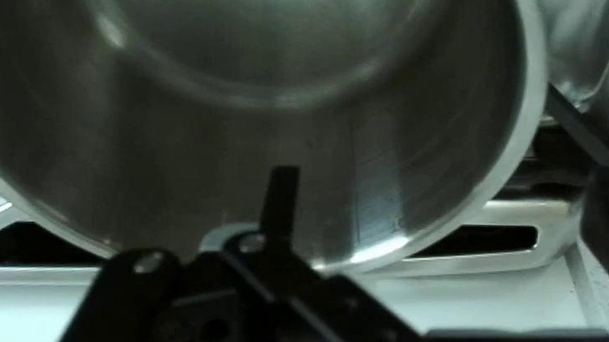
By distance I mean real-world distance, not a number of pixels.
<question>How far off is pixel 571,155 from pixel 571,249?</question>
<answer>About 8.0 centimetres</answer>
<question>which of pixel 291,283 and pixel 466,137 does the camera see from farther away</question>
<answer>Pixel 466,137</answer>
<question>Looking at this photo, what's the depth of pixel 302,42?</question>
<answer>About 24.7 centimetres</answer>
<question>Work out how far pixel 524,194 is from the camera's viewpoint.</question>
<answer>About 35.3 centimetres</answer>
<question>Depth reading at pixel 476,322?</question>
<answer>About 38.9 centimetres</answer>
